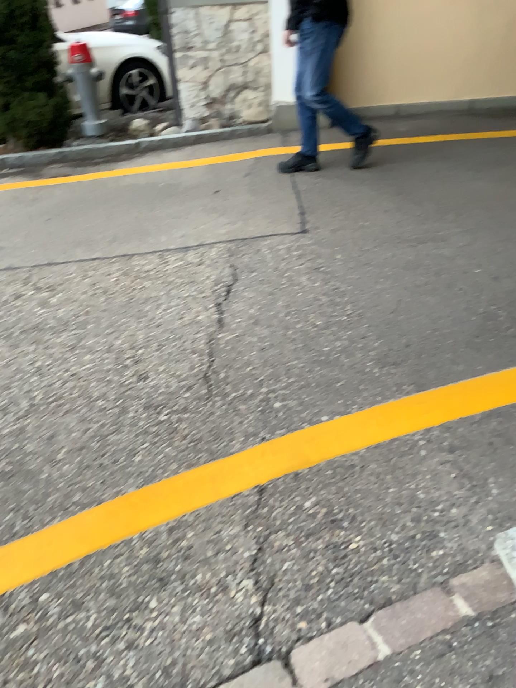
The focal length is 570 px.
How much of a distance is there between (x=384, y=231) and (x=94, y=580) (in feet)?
7.50

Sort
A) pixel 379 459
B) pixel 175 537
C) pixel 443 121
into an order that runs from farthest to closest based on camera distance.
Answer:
pixel 443 121, pixel 379 459, pixel 175 537

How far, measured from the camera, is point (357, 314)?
2.38 meters

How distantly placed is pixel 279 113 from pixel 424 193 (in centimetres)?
193

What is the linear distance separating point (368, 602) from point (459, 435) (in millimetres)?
635

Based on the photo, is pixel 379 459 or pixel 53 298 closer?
pixel 379 459

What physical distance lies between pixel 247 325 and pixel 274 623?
1.29m

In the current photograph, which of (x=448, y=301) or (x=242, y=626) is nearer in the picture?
(x=242, y=626)

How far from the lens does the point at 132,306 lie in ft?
8.74

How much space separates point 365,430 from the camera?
1.82 m

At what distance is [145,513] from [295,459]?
0.47m

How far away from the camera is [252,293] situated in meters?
2.62

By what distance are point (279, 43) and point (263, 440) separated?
3972 mm

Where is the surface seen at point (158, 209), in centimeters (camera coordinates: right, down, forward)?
(-65, -84, 377)

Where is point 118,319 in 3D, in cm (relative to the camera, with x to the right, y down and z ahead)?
(-63, -8, 258)

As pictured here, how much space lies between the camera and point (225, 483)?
1.70 metres

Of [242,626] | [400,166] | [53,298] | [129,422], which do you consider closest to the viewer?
[242,626]

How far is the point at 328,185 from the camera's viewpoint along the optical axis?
3.73 metres

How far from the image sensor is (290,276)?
2.71 metres

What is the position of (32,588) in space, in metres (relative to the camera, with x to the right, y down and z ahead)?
(-0.57, 0.64, 1.45)

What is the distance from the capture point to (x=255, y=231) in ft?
10.6

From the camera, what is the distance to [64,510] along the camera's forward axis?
1.68 meters
